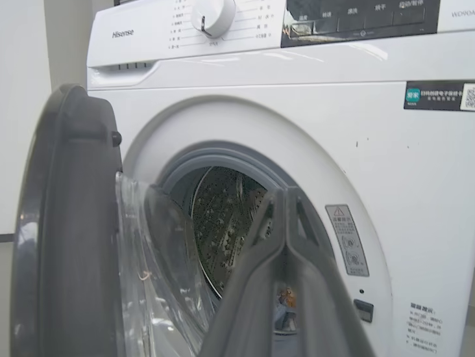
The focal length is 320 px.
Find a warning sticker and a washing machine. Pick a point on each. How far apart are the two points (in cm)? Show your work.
Warning sticker: at (338, 212), depth: about 29.9 cm
Washing machine: at (292, 80), depth: about 28.5 cm
Difference across the image: about 12.8 cm
Depth difference = 29.9 - 28.5 = 1.4 cm
Straight-line distance = sqrt(difference across the image^2 + depth difference^2) = sqrt(12.8^2 + 1.4^2) = 12.9 cm
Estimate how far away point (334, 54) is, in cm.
26.4
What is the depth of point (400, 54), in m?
0.24
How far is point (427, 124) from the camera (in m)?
0.24
